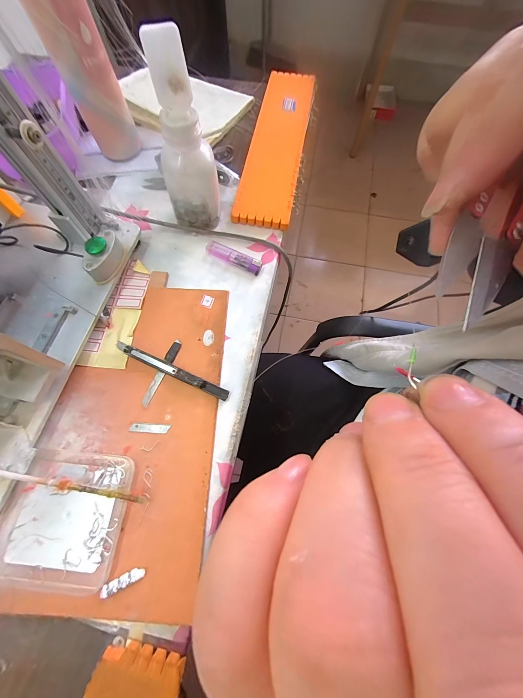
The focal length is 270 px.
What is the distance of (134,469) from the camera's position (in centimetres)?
26.2

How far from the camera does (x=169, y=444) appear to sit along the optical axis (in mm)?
272

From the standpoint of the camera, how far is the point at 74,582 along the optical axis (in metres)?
0.232

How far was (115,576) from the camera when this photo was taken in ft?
0.762

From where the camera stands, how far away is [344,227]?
4.226ft

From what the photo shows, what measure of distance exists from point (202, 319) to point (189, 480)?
0.173 meters

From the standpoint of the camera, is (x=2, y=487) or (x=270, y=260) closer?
(x=2, y=487)

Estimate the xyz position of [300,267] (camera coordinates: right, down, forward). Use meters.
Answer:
(0.167, -0.348, 1.148)

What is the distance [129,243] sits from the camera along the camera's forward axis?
33.9 centimetres

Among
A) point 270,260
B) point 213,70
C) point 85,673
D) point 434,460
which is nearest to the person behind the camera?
point 434,460

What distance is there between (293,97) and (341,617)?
0.624m

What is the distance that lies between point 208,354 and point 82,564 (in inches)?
8.62

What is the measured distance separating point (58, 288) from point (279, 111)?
0.429 metres

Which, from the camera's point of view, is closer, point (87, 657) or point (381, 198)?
point (87, 657)

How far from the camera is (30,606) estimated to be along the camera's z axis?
0.743 feet

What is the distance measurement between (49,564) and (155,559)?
9.3 cm

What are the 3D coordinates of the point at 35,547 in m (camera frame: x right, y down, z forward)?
(-0.202, 0.178, 0.240)

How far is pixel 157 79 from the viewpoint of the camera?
0.241m

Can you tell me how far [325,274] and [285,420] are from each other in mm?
897

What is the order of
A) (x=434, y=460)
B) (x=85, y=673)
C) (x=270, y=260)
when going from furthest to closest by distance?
(x=270, y=260) > (x=85, y=673) > (x=434, y=460)

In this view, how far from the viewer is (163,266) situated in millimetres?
349

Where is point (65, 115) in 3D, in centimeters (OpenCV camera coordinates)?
(-28.4, -33.8, 38.8)

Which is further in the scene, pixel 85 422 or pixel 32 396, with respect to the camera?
pixel 85 422
